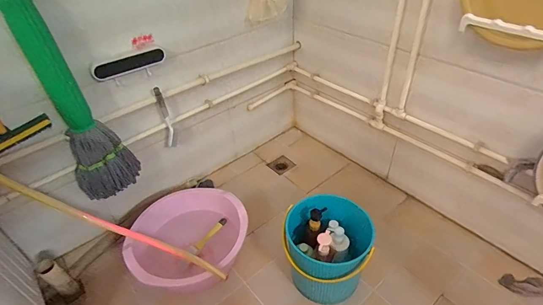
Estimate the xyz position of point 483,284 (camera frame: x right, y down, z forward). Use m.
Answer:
(0.699, 0.436, 1.052)

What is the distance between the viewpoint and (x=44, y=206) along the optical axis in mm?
1017

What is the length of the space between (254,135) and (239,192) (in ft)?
1.066

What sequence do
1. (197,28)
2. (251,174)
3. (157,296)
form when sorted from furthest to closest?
(251,174), (197,28), (157,296)

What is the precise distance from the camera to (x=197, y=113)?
1284 millimetres

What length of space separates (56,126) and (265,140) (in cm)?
95.3

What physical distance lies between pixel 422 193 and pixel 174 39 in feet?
3.723

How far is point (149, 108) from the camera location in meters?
1.111

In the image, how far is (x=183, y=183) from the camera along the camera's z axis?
55.61 inches

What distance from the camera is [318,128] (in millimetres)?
1684

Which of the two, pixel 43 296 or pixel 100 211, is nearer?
pixel 43 296

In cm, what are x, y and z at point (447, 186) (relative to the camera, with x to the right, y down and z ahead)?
(68.4, 13.4, 124.0)

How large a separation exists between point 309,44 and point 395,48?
479 millimetres

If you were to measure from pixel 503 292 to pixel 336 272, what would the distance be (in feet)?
1.923

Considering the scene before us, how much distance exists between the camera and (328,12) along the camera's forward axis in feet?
4.370

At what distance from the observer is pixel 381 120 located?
49.74 inches

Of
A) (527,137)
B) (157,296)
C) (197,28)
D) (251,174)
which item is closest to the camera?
(527,137)

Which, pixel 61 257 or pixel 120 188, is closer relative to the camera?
pixel 120 188

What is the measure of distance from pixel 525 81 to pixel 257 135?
42.08 inches

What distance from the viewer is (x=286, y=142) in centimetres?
166.8

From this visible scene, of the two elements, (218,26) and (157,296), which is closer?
(157,296)

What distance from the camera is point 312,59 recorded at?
4.850 ft

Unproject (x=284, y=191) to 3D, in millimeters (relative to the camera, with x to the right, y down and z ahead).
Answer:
(60, 176, 1437)
